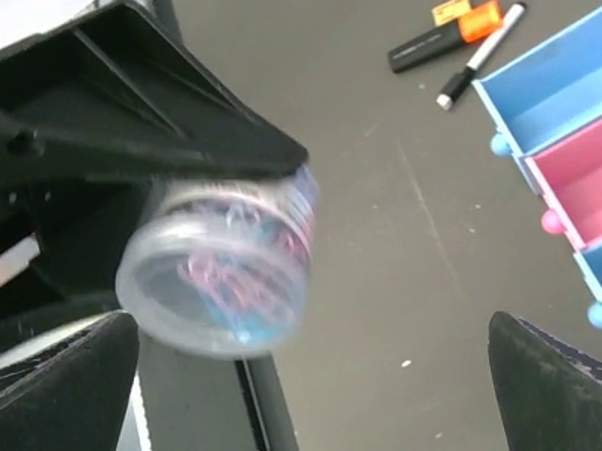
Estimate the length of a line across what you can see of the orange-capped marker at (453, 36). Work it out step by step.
Physical size ≈ 10.4 cm
Endpoints: (392, 67), (500, 13)
Apparent size = √((500 − 392)² + (67 − 13)²) = 121 px
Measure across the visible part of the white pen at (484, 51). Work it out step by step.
Physical size ≈ 11.3 cm
Endpoints: (440, 106), (523, 3)
Apparent size = √((523 − 440)² + (106 − 3)²) = 132 px
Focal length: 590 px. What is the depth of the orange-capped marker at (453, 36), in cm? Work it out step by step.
Depth = focal length × physical size ÷ apparent size = 590 × 10.4 ÷ 121 = 50.7 cm
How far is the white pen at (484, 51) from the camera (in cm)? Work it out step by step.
Depth = focal length × physical size ÷ apparent size = 590 × 11.3 ÷ 132 = 50.5 cm
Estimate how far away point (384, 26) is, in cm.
57.8
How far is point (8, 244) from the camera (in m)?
0.22
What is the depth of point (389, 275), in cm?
51.6
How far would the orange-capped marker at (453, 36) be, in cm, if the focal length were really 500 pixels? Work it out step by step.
Depth = focal length × physical size ÷ apparent size = 500 × 10.4 ÷ 121 = 43.0 cm
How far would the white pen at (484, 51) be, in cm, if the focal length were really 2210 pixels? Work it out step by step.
Depth = focal length × physical size ÷ apparent size = 2210 × 11.3 ÷ 132 = 189.2 cm
